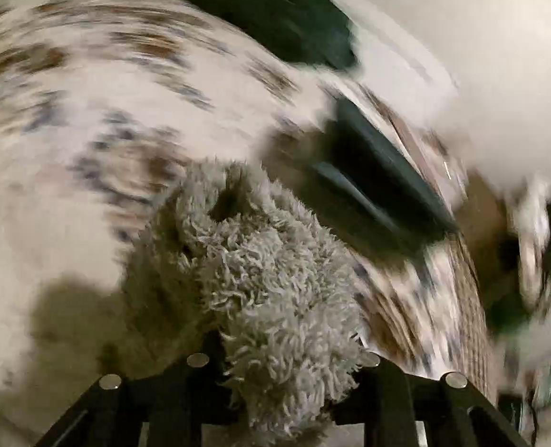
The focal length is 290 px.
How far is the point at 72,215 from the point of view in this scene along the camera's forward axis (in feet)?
0.910

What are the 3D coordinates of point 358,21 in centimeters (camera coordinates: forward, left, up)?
(140.7, -50.7, 123.2)

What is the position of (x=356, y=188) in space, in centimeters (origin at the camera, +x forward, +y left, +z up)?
(42.8, -12.2, 5.3)

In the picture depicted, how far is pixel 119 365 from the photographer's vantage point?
0.751ft

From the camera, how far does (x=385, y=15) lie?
4.443ft

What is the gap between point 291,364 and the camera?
7.0 cm

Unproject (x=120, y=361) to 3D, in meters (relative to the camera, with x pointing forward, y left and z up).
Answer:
(0.231, 0.152, -0.135)

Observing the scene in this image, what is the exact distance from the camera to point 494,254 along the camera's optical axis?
1.742 metres

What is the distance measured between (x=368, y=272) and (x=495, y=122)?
201.3cm

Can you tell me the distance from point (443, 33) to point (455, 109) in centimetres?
55.0

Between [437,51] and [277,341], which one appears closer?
[277,341]

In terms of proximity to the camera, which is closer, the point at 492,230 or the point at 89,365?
the point at 89,365

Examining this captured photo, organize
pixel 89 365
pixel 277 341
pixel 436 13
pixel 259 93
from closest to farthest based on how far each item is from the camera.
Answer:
pixel 277 341, pixel 89 365, pixel 259 93, pixel 436 13

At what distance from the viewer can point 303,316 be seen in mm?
81

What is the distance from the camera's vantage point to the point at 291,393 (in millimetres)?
66

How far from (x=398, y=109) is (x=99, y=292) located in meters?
1.908

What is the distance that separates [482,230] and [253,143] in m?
1.931

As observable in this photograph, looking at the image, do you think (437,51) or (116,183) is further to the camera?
(437,51)

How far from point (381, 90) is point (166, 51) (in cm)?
146.1

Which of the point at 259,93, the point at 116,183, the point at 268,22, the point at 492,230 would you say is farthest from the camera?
the point at 492,230

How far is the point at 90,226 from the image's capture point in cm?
28.5

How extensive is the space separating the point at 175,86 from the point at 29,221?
1.294 ft

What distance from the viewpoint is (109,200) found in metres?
0.315
